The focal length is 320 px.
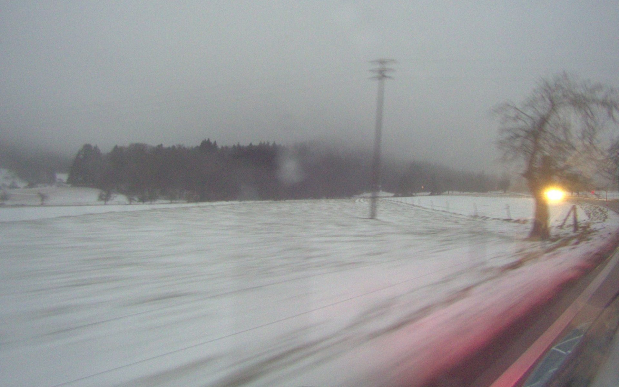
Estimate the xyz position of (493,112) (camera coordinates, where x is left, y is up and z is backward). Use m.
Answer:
(-10.11, 4.00, -17.18)

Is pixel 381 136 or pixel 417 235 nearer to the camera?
pixel 417 235

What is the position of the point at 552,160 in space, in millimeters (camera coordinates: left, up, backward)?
(-10916, 1233, -14136)

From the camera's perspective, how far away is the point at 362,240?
1200 cm

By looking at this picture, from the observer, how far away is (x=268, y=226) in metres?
19.1

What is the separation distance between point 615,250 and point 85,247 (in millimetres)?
17291

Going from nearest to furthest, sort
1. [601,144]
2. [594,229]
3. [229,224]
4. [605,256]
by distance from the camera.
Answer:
[605,256], [601,144], [594,229], [229,224]

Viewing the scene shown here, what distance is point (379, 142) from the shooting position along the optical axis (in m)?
26.3

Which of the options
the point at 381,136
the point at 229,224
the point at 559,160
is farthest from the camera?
the point at 381,136

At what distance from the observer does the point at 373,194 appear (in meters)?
26.3

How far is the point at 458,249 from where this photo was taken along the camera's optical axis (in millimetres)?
9444

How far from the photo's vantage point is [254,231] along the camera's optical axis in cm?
1618

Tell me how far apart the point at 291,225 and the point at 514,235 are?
1191cm

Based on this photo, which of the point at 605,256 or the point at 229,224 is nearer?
the point at 605,256

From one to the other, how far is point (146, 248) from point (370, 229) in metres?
11.0

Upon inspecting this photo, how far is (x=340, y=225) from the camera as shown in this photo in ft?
62.4

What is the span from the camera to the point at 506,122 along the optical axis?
17.0 m

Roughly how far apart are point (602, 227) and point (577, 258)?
39.6ft

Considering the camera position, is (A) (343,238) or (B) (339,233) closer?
(A) (343,238)

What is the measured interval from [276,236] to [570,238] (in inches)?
467

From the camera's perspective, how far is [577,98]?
48.4 feet

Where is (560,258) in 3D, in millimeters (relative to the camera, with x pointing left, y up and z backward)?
(-6175, -1597, -7752)

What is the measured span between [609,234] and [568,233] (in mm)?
2914
